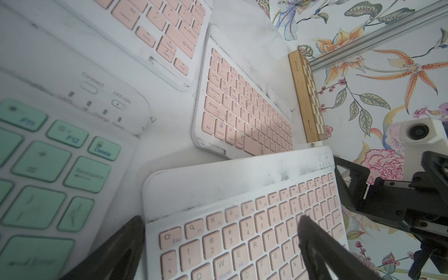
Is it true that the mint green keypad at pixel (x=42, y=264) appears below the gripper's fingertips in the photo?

Yes.

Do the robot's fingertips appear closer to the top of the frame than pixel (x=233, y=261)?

Yes.

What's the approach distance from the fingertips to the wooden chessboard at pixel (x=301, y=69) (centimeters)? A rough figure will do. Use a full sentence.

The remaining forward travel before the fingers are even with the wooden chessboard at pixel (x=301, y=69) is 39 centimeters.

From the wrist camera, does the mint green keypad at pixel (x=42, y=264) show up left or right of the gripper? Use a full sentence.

Relative to my fingers, the mint green keypad at pixel (x=42, y=264) is on my left.

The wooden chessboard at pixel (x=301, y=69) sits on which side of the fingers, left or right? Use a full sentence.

To grasp the wooden chessboard at pixel (x=301, y=69), the jaws have to slide right.

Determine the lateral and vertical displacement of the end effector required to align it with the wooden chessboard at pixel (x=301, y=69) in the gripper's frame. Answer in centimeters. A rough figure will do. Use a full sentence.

The in-plane displacement from the gripper axis to the wooden chessboard at pixel (x=301, y=69) amounts to 21 centimeters right and 5 centimeters up.

